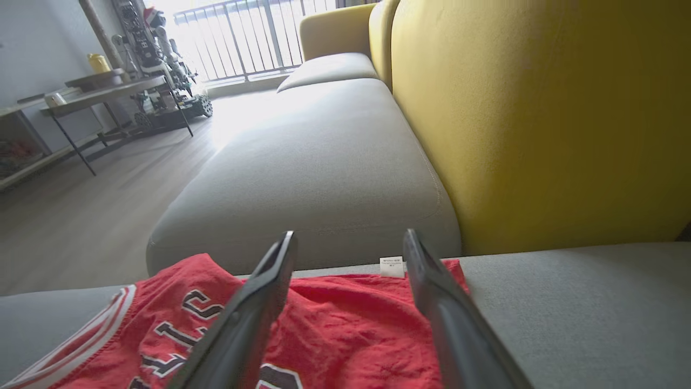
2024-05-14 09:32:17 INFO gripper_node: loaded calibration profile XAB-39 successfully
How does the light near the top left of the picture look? Bright daylight comes in there, washing out the view and reflecting off the floor.
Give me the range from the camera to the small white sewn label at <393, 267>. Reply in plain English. About 33.5 cm.
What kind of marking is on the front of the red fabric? It has dark block letters edged in white.
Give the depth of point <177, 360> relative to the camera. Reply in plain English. Estimated at 23.3 cm.
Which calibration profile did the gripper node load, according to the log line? The gripper node loaded calibration profile XAB-39.
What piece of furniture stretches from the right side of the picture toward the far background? A sofa
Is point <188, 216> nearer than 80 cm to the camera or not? yes
